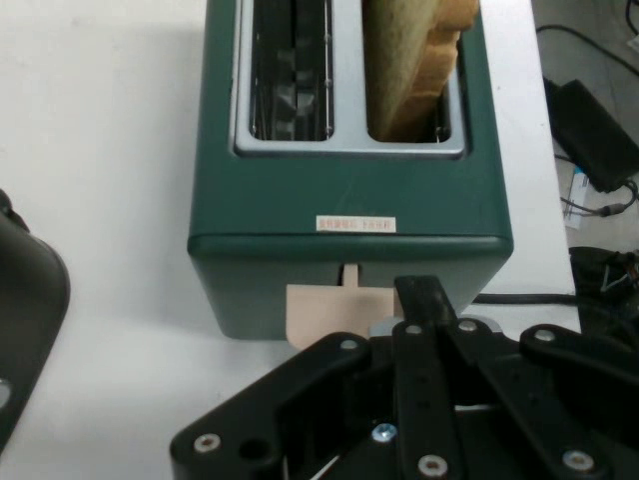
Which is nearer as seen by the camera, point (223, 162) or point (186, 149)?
point (223, 162)

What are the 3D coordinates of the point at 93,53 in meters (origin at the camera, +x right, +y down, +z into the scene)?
(-0.166, -0.136, 0.447)

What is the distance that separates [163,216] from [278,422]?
296mm

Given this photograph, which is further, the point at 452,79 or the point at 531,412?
the point at 452,79

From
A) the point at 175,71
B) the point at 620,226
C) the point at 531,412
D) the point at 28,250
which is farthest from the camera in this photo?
the point at 620,226

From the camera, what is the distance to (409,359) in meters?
0.131

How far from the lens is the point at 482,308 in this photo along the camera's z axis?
0.365 meters

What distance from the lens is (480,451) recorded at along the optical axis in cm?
10.7

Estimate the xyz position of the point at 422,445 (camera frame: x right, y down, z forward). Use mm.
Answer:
(17, 33, 99)

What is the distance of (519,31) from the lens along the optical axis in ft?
1.549

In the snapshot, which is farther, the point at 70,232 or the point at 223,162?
the point at 70,232

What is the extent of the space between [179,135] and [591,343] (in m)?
0.333

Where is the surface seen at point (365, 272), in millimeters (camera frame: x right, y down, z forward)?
(18, 13, 236)

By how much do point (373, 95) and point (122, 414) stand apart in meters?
0.223

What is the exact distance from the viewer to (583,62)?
1193mm

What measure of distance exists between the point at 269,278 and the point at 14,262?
0.141 m

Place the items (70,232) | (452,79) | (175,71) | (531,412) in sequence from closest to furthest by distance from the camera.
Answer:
1. (531,412)
2. (452,79)
3. (70,232)
4. (175,71)

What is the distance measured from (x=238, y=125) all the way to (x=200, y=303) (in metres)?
0.161

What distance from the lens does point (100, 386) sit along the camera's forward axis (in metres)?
0.349

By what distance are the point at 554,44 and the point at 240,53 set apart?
1121 millimetres

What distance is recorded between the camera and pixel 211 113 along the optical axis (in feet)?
0.796

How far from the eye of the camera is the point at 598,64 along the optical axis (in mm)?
1193

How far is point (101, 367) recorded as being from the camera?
353 mm
